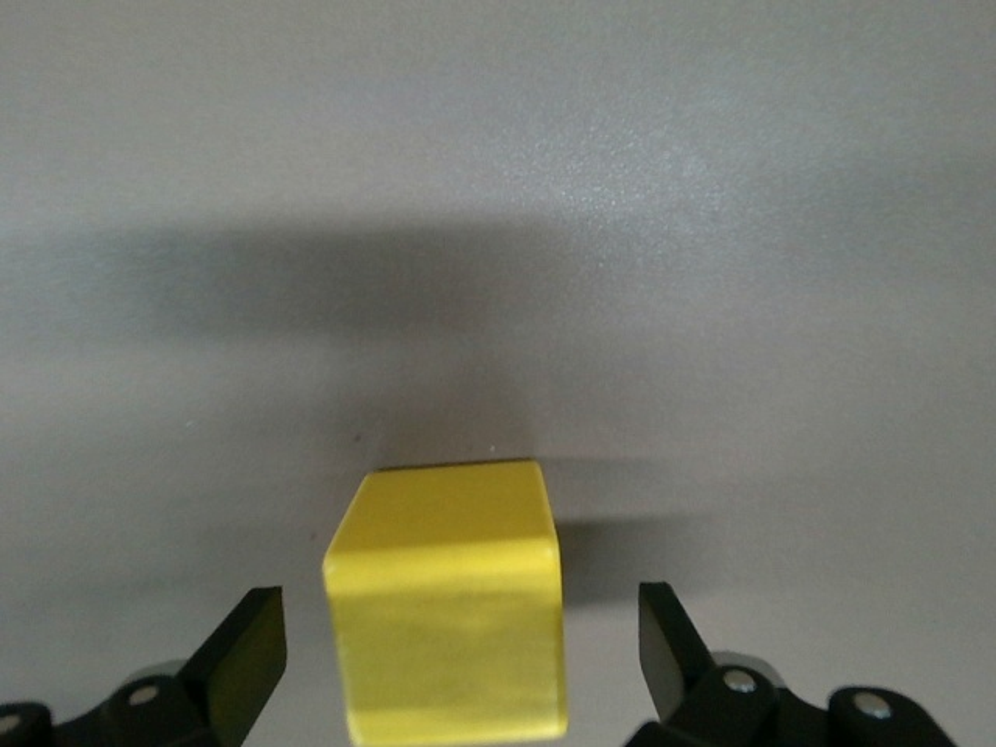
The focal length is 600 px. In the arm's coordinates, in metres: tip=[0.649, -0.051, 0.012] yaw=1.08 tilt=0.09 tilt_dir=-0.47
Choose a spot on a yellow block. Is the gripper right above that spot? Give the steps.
Yellow block: at (448, 618)
Where the gripper would land: (462, 595)
Error right in the image: about 0.000 m
Error up in the image: about 0.016 m (measured parallel to the ground, though from here the point appears below the landing spot)
Image right, in the arm's axes = (cos(yaw), sin(yaw)) = (cos(1.08), sin(1.08)) = (0.471, 0.882)
Image up, in the arm's axes = (-sin(yaw), cos(yaw)) = (-0.882, 0.471)
Move = error right * image right + error up * image up = 0.000 * (0.471, 0.882) + 0.016 * (-0.882, 0.471) = (-0.014, 0.008) m
New position = tip + move = (0.649, -0.051) + (-0.014, 0.008) = (0.635, -0.043) m
Length of the move = sqrt((-0.014)^2 + 0.008^2) = 0.016 m
Lined up (within 0.02 m)? 0.016 < 0.02, so yes
